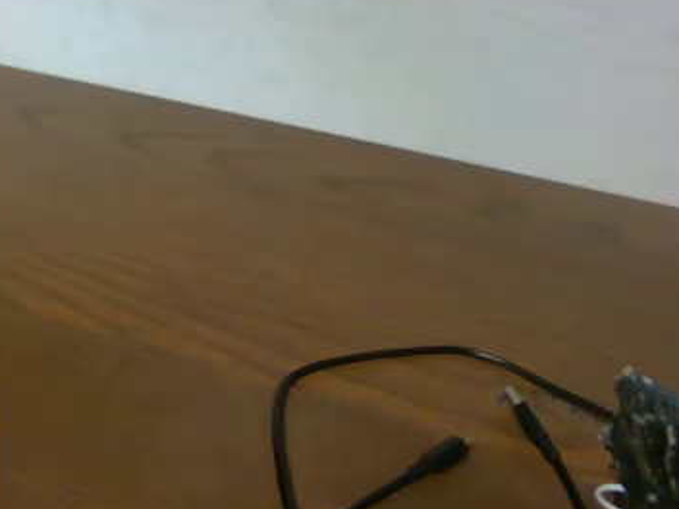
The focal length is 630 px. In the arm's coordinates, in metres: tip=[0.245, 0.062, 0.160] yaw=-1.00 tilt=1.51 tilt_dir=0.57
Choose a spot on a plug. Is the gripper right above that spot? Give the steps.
Plug: pixel (438, 455)
Where the gripper would land: below the image
Gap right in the image ≈ 0.087 m
Gap up in the image ≈ 0.147 m
Image right, in the arm's axes = (cos(yaw), sin(yaw)) = (cos(-1.00), sin(-1.00)) = (0.540, -0.841)
Image up, in the arm's axes = (-sin(yaw), cos(yaw)) = (0.841, 0.540)
Move = gap right × image right + gap up × image up = 0.087 × (0.540, -0.841) + 0.147 × (0.841, 0.540) = (0.171, 0.006) m
New position = tip + move = (0.245, 0.062) + (0.171, 0.006) = (0.416, 0.068) m
Distance to move = √(0.171² + 0.006²) = 0.171 m
Lined up (within 0.02 m)? 0.171 ≥ 0.02, so no
